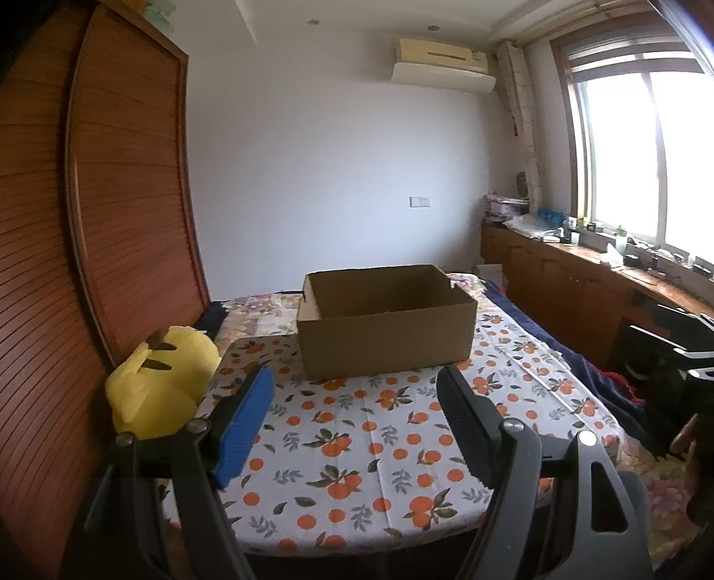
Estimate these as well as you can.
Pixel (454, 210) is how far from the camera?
2205 mm.
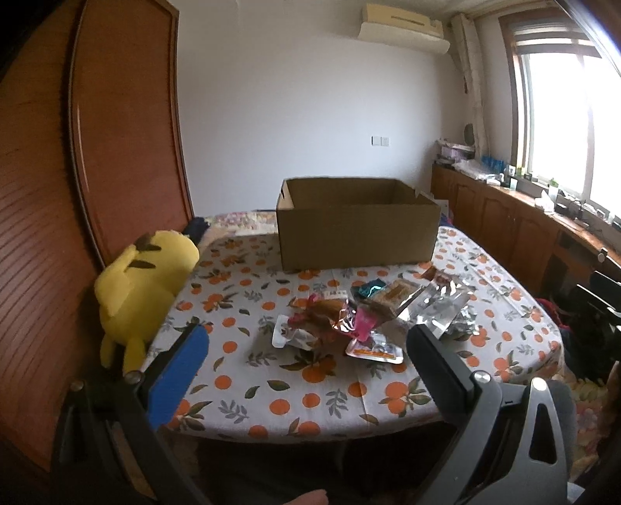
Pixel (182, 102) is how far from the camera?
1627 mm.
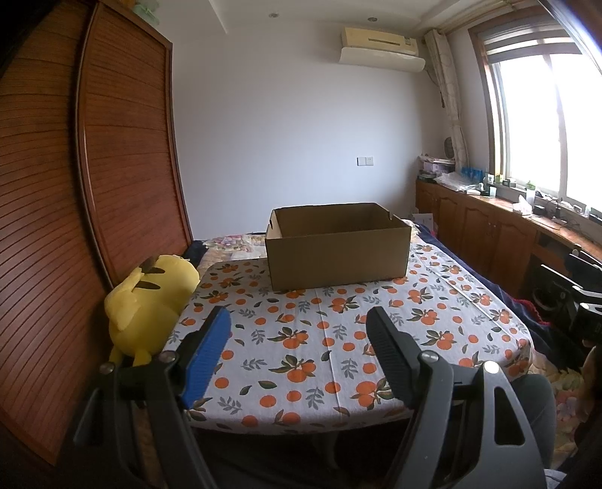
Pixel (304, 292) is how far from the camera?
479 mm.
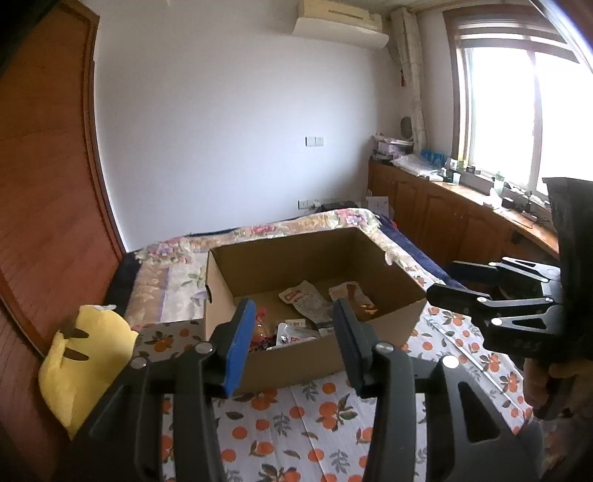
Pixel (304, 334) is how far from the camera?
361 mm.
